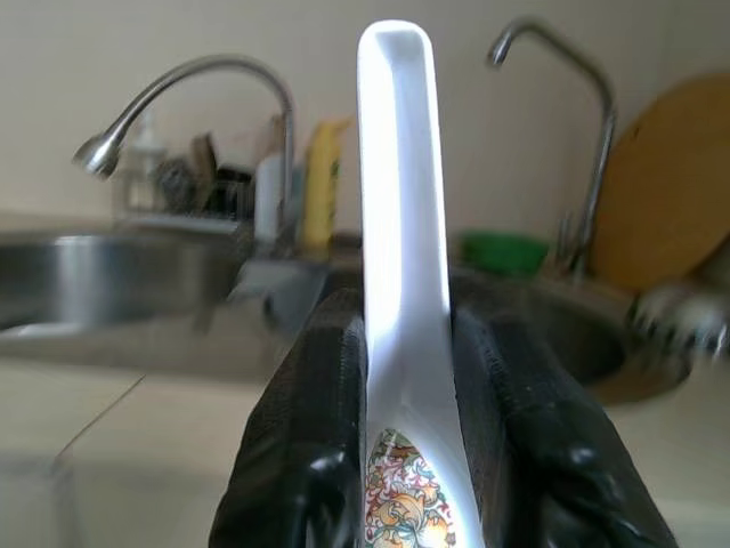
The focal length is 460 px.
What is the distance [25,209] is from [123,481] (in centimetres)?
77.7

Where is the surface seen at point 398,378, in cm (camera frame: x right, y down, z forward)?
(0.7, 2.3, 9.8)

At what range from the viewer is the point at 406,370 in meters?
0.097

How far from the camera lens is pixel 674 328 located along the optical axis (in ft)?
1.489

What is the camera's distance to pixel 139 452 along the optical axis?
8.82 inches

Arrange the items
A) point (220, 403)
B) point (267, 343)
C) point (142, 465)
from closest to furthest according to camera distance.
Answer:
1. point (142, 465)
2. point (220, 403)
3. point (267, 343)

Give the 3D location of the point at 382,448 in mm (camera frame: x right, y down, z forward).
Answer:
(4, 39, 100)

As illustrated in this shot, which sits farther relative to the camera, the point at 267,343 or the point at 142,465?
the point at 267,343

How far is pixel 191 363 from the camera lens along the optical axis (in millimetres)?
319

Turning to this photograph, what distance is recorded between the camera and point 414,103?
3.88 inches

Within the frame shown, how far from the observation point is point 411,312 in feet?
0.311

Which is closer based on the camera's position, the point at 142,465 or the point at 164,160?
the point at 142,465

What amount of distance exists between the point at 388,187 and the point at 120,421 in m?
0.224

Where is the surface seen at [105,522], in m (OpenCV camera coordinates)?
(-0.126, 0.124, 0.224)

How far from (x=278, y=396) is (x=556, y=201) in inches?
31.54

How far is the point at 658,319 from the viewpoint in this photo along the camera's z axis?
1.544 ft

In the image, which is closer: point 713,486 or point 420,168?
point 420,168

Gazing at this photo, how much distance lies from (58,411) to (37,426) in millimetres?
13

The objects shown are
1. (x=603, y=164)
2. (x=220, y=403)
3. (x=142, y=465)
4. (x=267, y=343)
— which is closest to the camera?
(x=142, y=465)

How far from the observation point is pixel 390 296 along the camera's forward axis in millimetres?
94

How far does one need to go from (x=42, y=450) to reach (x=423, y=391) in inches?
8.60

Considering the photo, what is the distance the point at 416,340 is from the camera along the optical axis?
3.75 inches

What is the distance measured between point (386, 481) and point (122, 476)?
0.577 ft
